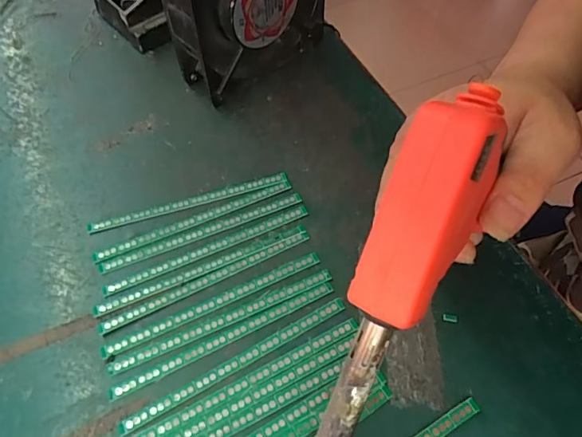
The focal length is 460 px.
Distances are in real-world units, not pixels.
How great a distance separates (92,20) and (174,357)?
0.329 m

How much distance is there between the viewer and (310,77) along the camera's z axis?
0.378 meters

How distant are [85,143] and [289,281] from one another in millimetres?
188

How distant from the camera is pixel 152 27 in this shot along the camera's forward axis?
1.287ft

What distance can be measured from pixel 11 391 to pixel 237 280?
0.439 feet

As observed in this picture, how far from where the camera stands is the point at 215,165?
0.330 m

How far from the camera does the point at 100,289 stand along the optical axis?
10.93 inches

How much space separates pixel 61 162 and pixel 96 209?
5.3cm

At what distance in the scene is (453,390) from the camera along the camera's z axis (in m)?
0.243

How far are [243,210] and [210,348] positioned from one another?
3.71 inches

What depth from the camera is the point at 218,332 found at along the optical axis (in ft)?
0.858

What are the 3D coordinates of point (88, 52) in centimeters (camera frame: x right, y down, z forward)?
(-17.5, -14.4, 39.9)

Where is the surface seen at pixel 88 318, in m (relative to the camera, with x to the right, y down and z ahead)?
(-0.117, 0.058, 0.267)

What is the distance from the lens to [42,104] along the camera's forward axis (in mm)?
366

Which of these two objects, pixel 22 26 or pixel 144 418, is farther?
pixel 22 26

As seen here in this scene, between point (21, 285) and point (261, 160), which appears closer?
point (21, 285)

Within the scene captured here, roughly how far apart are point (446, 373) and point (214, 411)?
0.408 ft

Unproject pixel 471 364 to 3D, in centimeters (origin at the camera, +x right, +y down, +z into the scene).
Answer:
(9.8, 7.9, 25.0)

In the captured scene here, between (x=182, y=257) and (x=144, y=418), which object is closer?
(x=144, y=418)

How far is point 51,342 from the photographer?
26.0cm

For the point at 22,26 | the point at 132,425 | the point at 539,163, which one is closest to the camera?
the point at 539,163

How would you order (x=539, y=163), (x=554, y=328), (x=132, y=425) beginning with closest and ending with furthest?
(x=539, y=163), (x=132, y=425), (x=554, y=328)

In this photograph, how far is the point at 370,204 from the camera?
1.019 ft
